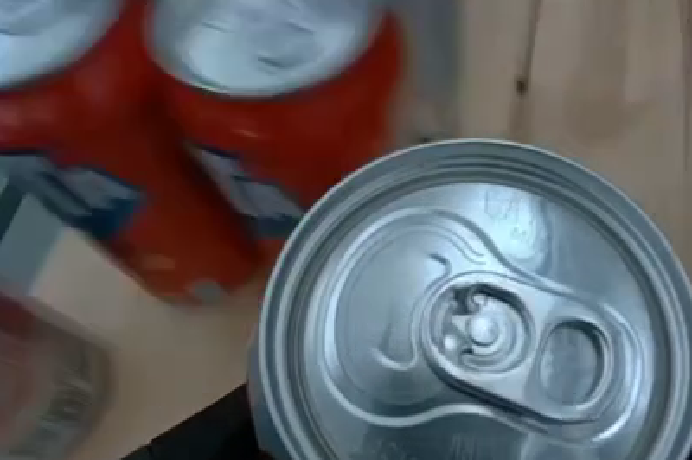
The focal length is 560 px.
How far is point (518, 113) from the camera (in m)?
0.448
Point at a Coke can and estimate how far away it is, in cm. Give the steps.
Position in the image: (282, 59)
Edges: (179, 122), (391, 122)
Apparent size = 391 − 179 = 212 px
Actual size ≈ 5.5 cm
Depth = focal length × actual size ÷ apparent size = 560 × 5.5 ÷ 212 = 14.5 cm
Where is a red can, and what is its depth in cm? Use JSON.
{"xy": [37, 61], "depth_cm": 13.7}
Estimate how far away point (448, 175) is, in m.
0.082
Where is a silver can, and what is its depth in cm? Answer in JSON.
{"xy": [478, 365], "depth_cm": 7.2}
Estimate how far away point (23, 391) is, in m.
0.185
